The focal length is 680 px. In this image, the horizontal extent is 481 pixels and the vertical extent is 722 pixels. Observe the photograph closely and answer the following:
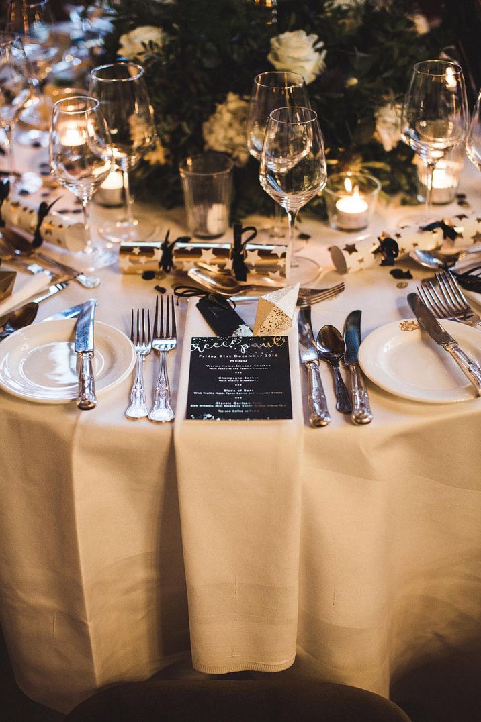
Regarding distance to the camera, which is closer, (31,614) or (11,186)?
(31,614)

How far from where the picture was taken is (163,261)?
1390 mm

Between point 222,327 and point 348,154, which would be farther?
point 348,154

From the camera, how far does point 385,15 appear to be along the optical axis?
159 centimetres

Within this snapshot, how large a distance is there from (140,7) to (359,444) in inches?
49.2

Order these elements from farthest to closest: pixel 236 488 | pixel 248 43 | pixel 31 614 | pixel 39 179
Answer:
1. pixel 39 179
2. pixel 248 43
3. pixel 31 614
4. pixel 236 488

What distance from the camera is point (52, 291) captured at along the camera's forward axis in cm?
135

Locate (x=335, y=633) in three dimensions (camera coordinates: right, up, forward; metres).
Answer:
(0.16, -0.46, 1.13)

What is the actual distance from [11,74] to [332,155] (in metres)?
0.83

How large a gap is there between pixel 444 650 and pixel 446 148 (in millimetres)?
1045

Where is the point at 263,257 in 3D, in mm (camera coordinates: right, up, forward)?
(46, 211, 1374)

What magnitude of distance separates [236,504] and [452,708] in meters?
0.85

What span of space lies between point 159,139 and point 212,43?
25 cm

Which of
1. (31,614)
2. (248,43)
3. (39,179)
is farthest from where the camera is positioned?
(39,179)

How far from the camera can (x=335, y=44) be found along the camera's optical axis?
1.59 metres

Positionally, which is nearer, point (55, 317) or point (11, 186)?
point (55, 317)

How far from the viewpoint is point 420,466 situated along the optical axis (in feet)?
3.49

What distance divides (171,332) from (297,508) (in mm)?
398

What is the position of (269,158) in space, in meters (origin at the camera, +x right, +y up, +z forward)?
(0.05, 0.37, 1.25)

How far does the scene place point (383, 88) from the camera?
156cm

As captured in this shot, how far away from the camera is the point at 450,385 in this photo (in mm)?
1055

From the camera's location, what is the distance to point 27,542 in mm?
1124

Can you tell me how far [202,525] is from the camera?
1031mm
